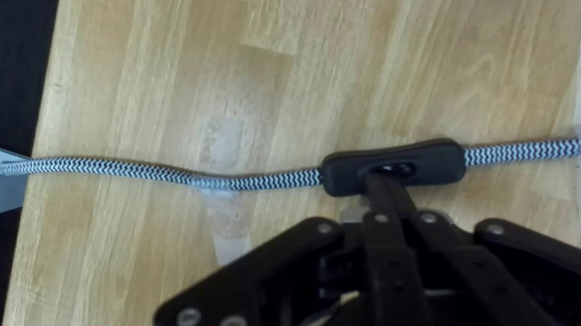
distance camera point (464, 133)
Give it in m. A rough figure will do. 0.17 m
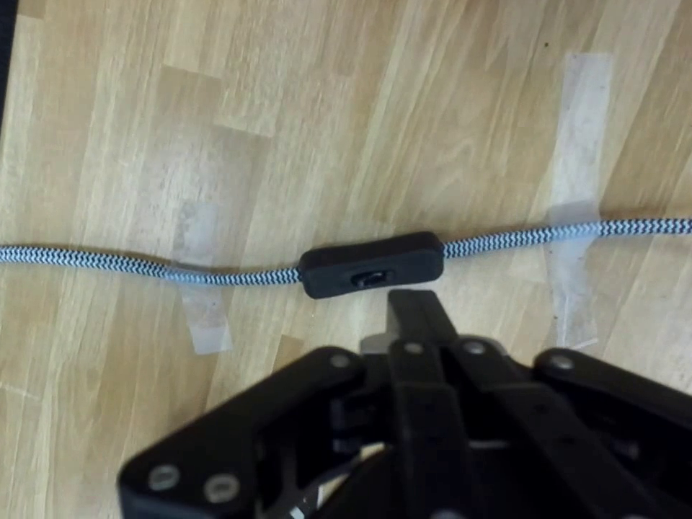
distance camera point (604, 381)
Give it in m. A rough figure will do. 0.12 m
